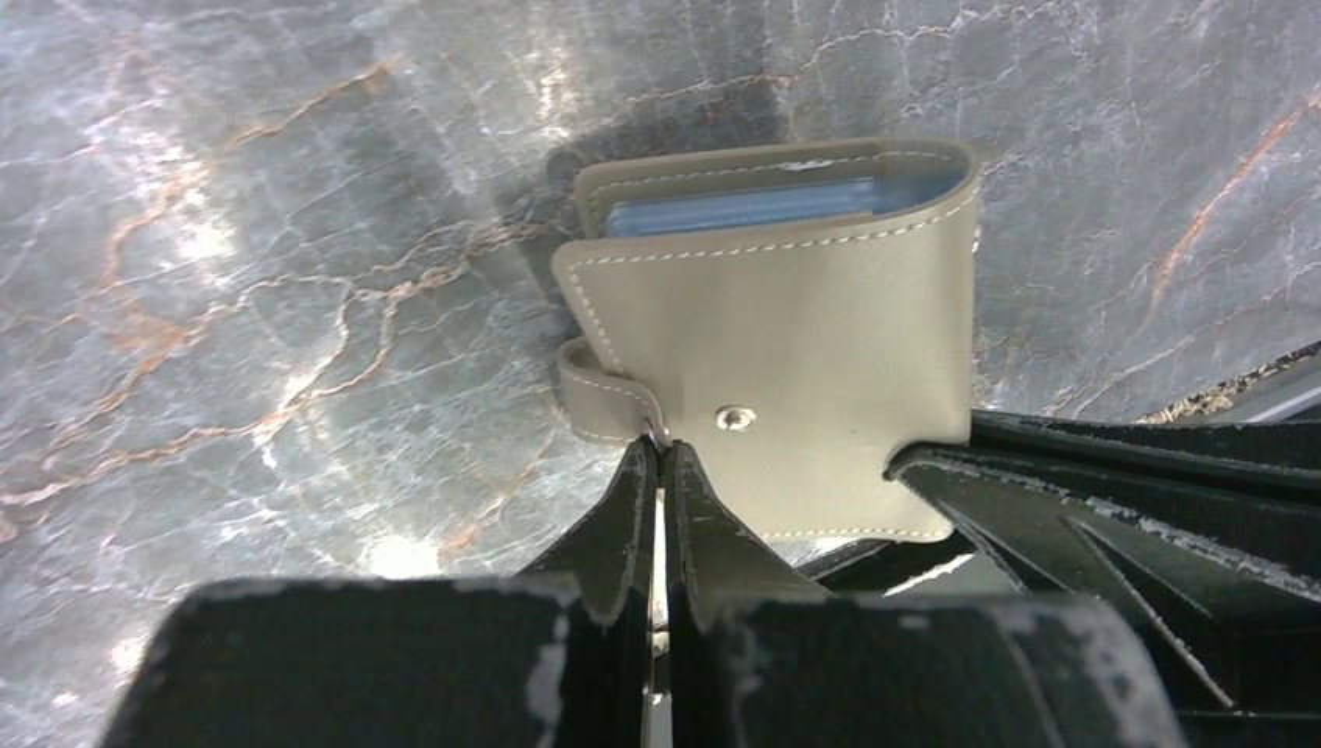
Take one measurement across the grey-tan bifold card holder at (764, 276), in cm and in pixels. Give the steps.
Real size ≈ 7.7 cm
Edges: (584, 333), (971, 341)
Size in the image = √((971 − 584)² + (341 − 333)²) = 387 px
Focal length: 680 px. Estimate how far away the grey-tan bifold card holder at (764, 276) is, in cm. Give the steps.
Depth = focal length × real size / size in the image = 680 × 7.7 / 387 = 13.5 cm
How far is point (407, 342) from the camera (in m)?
0.14
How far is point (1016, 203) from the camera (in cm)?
19.4
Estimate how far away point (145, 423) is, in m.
0.13
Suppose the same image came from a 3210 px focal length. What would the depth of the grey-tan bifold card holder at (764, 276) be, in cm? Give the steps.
Depth = focal length × real size / size in the image = 3210 × 7.7 / 387 = 63.9 cm
